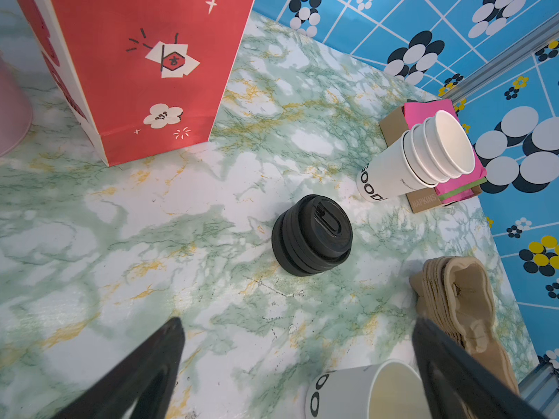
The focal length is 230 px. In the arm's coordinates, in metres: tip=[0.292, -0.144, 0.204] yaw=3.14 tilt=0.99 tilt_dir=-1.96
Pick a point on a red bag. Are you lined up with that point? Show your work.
Red bag: pixel (139, 60)
Spot straight below the gripper: (202, 317)
Gap right in the picture ≈ -0.089 m
Gap up in the picture ≈ 0.153 m
Picture right, in the arm's axes = (cos(yaw), sin(yaw)) = (cos(3.14), sin(3.14)) = (-1.000, 0.002)
Picture up, in the arm's axes = (-sin(yaw), cos(yaw)) = (-0.002, -1.000)
Move = gap right × picture right + gap up × picture up = -0.089 × (-1.000, 0.002) + 0.153 × (-0.002, -1.000) = (0.089, -0.153) m
Target = tip + move = (0.292, -0.144) + (0.089, -0.153) = (0.381, -0.297) m
Distance to move = √(0.089² + (-0.153)²) = 0.177 m
Lined up (within 0.02 m)? 0.177 ≥ 0.02, so no
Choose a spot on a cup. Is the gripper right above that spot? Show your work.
Cup: pixel (386, 179)
Spot straight below the gripper: (202, 317)
Gap right in the picture ≈ 0.235 m
Gap up in the picture ≈ 0.178 m
Picture right, in the arm's axes = (cos(yaw), sin(yaw)) = (cos(3.14), sin(3.14)) = (-1.000, 0.002)
Picture up, in the arm's axes = (-sin(yaw), cos(yaw)) = (-0.002, -1.000)
Move = gap right × picture right + gap up × picture up = 0.235 × (-1.000, 0.002) + 0.178 × (-0.002, -1.000) = (-0.235, -0.178) m
Target = tip + move = (0.292, -0.144) + (-0.235, -0.178) = (0.057, -0.322) m
Distance to move = √((-0.235)² + (-0.178)²) = 0.295 m
Lined up (within 0.02 m)? 0.295 ≥ 0.02, so no
